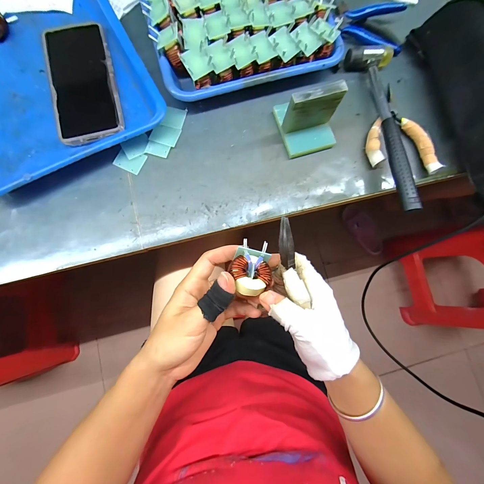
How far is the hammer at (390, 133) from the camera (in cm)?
31.1
